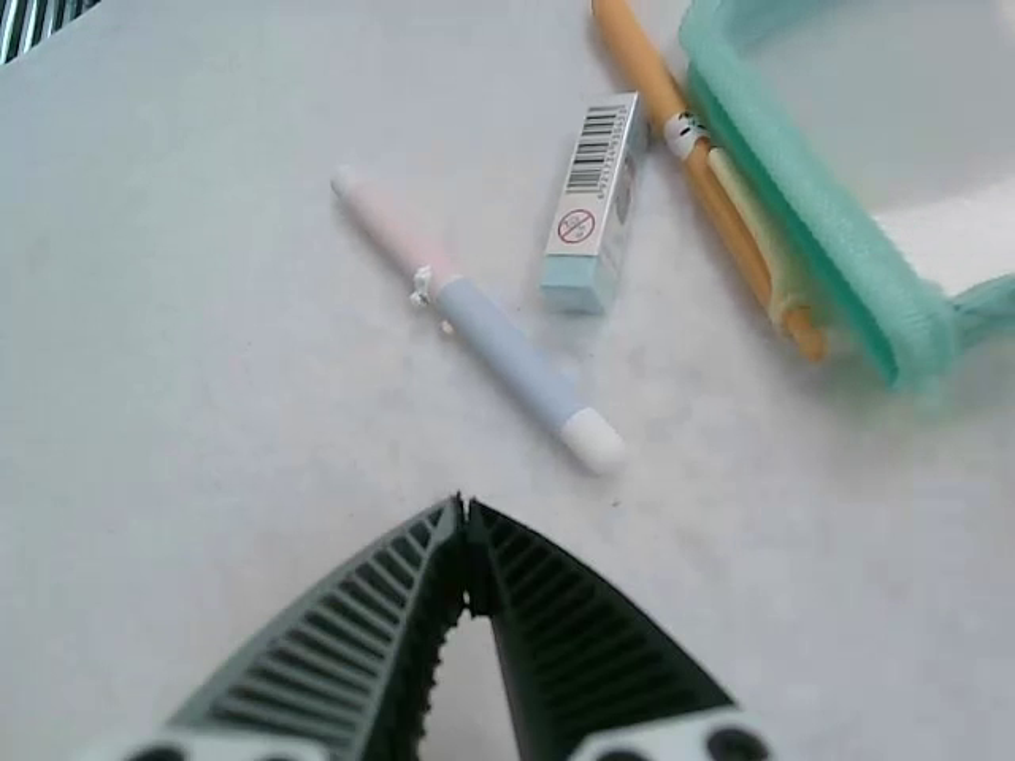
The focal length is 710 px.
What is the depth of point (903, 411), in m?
0.157
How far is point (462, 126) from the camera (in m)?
0.233
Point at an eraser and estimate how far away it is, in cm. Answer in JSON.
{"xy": [590, 208], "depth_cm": 19.2}
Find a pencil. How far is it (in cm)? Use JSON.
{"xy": [706, 176], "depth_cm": 19.0}
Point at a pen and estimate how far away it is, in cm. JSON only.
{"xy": [478, 325], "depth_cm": 19.5}
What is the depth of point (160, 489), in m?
0.235
